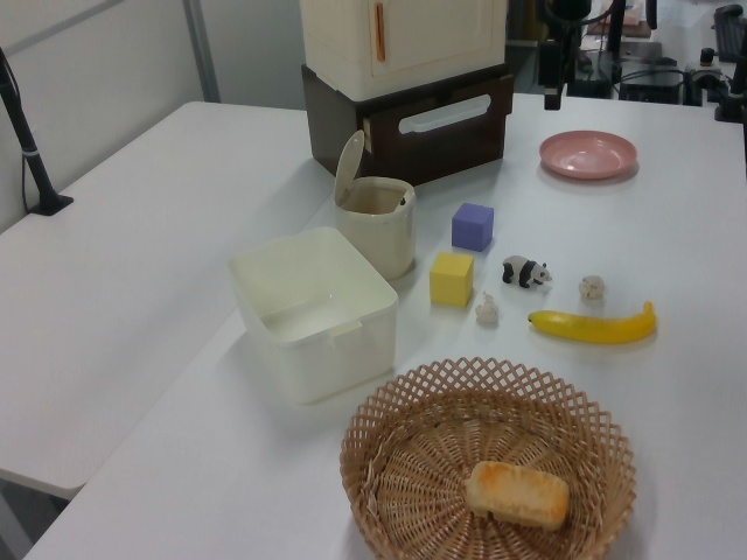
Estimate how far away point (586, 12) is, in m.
0.922
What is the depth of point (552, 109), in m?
0.987
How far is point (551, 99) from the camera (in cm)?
97.1
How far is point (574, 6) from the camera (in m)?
0.909
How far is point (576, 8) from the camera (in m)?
0.912
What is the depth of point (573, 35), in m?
0.946
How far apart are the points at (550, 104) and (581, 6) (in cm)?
13.0
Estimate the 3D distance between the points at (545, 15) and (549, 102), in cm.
11.3
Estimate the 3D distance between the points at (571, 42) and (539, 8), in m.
0.062
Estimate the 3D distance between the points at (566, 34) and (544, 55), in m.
0.053
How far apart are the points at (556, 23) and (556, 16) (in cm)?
0.9
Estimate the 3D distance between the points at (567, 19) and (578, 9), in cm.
1.6
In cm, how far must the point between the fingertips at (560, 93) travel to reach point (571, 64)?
5.0
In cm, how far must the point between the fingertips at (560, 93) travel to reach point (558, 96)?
5.4
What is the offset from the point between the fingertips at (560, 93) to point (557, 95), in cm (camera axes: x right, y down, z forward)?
-1.8, 1.5, -5.0
